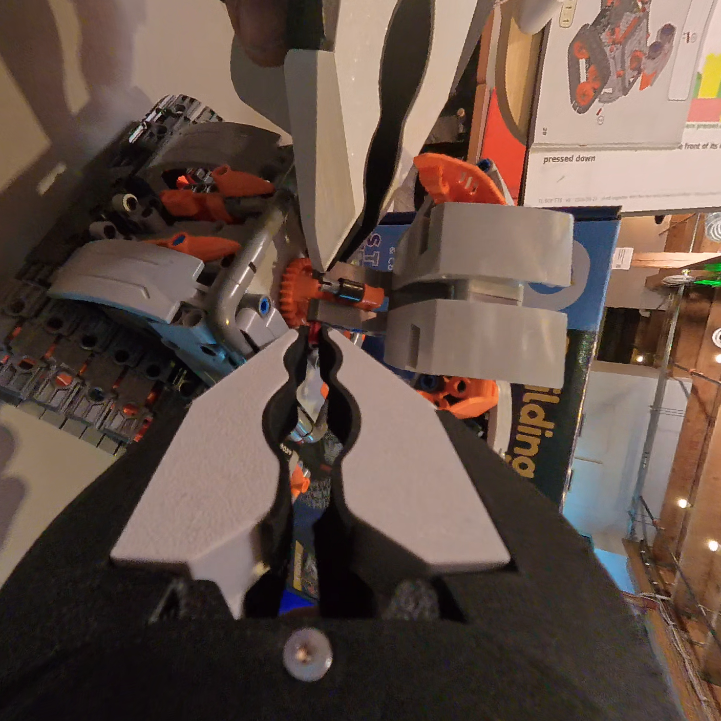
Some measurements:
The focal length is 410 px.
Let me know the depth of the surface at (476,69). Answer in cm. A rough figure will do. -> 164 centimeters.
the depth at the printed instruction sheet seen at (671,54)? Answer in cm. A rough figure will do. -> 30 centimeters.
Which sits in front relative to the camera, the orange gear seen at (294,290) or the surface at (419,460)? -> The surface at (419,460).
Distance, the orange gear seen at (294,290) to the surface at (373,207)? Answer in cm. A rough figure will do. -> 4 centimeters.
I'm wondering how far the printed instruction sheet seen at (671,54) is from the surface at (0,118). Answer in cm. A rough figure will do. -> 38 centimeters.
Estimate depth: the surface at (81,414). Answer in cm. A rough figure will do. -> 14 centimeters.
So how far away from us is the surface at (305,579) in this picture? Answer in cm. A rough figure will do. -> 35 centimeters.
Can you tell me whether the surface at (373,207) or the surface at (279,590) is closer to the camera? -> The surface at (373,207).
